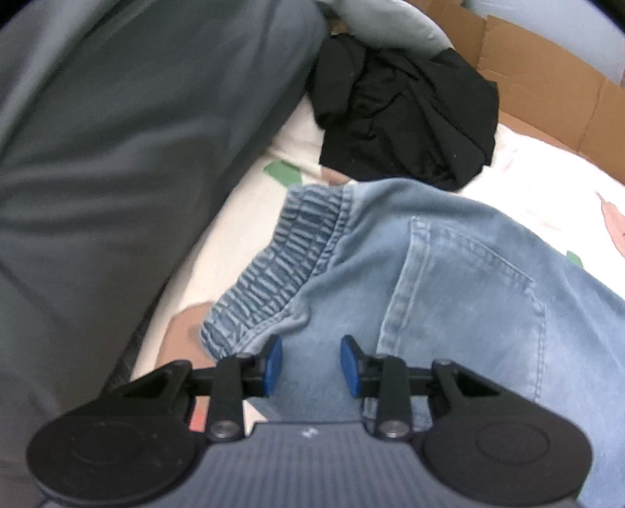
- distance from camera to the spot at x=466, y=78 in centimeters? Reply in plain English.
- Approximately 27.8 cm.
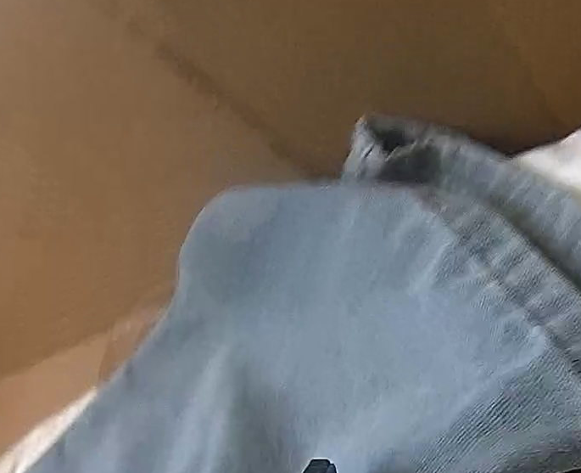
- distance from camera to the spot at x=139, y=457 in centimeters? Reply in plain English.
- Approximately 23.4 cm.
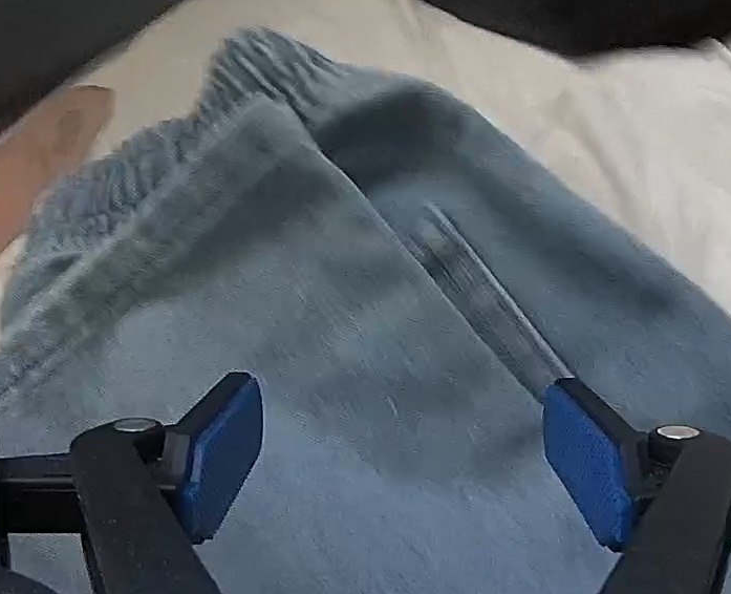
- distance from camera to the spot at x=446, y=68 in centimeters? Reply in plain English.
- Approximately 34.7 cm.
